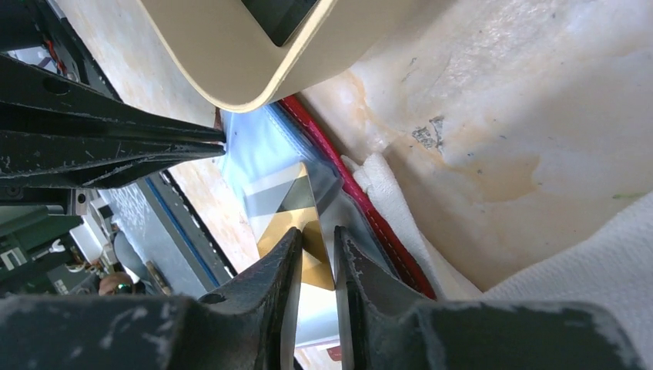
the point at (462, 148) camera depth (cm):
10.1
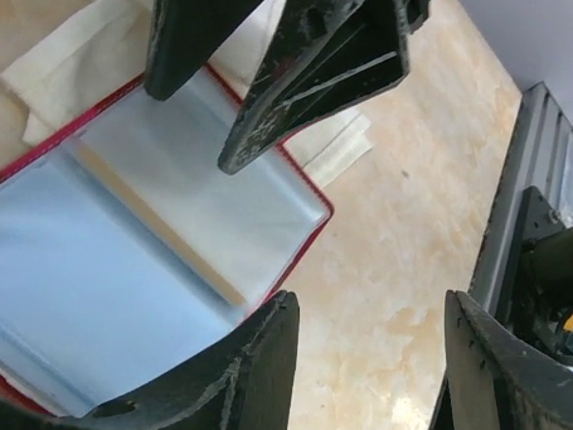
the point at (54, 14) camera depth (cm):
23.8
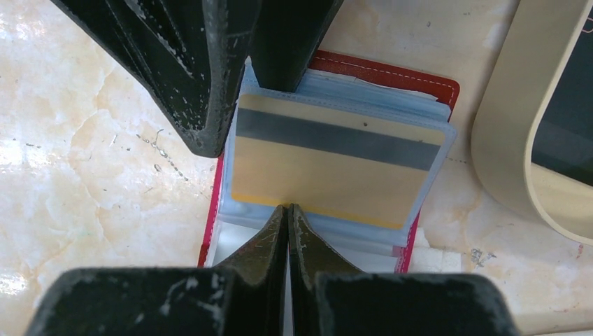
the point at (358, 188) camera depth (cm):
14.0
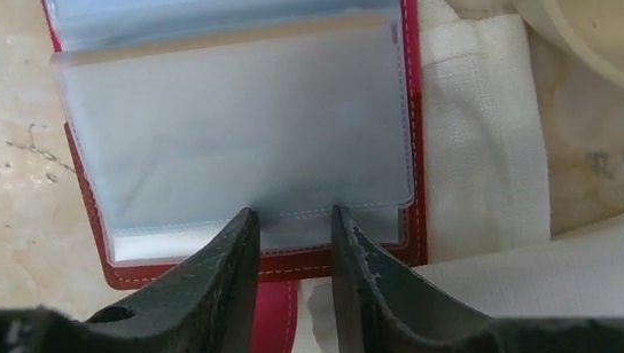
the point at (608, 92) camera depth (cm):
13.3
